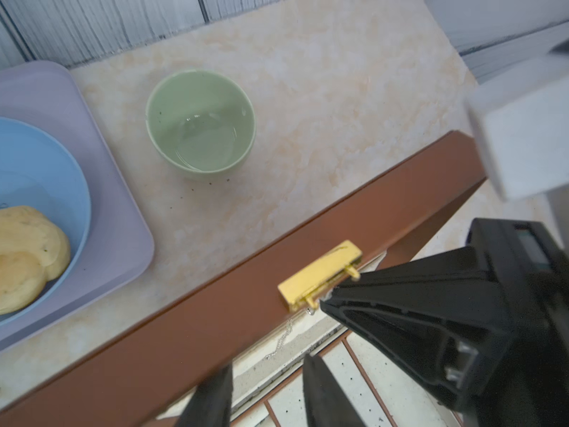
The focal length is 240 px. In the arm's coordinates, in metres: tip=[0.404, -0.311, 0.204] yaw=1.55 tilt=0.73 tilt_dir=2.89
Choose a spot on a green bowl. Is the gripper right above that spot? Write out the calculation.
Green bowl: pixel (199, 109)
Spot straight below the gripper: (227, 312)
Offset right in the picture: about -0.040 m
Offset up in the picture: about 0.214 m
Picture right, in the arm's axes = (cos(yaw), sin(yaw)) = (cos(1.55), sin(1.55)) = (0.021, 1.000)
Picture up, in the arm's axes = (-sin(yaw), cos(yaw)) = (-1.000, 0.021)
Move = offset right * picture right + offset up * picture up = -0.040 * (0.021, 1.000) + 0.214 * (-1.000, 0.021) = (-0.215, -0.036) m
New position = tip + move = (0.404, -0.311) + (-0.215, -0.036) = (0.189, -0.347) m
Length of the move = sqrt((-0.215)^2 + (-0.036)^2) = 0.218 m
Lined up (within 0.02 m)? 0.218 >= 0.02, so no
